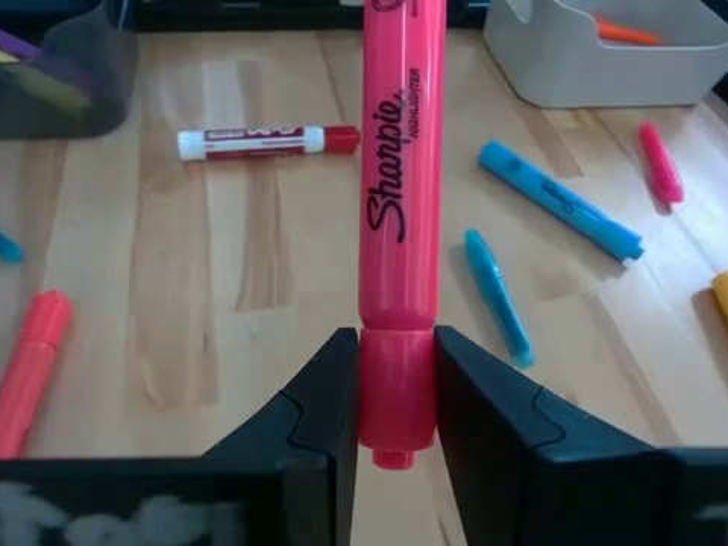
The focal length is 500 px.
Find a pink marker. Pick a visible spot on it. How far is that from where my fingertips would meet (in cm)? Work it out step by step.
Where the fingertips would meet: pixel (403, 352), depth ≈ 10.9 cm
Pink marker: pixel (405, 23), depth ≈ 10.4 cm
Ahead = object depth − fingertip depth = 10.4 − 10.9 = -0.5 cm
Right of the fingertips ≈ 0.0 cm
Down from the fingertips ≈ -7.0 cm
Distance = √(ahead² + right² + down²) = √((-0.5)² + 0.0² + (-7.0)²) = 7.0 cm
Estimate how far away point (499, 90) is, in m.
0.412
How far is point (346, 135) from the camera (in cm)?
33.4
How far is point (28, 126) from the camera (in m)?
0.307
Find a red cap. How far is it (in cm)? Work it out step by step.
Location: (50, 308)
Edges: (40, 340), (56, 291)
Size in pixels = √((56 − 40)² + (340 − 291)²) = 52 px
True size ≈ 2.5 cm
Depth = focal length × true size / size in pixels = 500 × 2.5 / 52 = 24.0 cm
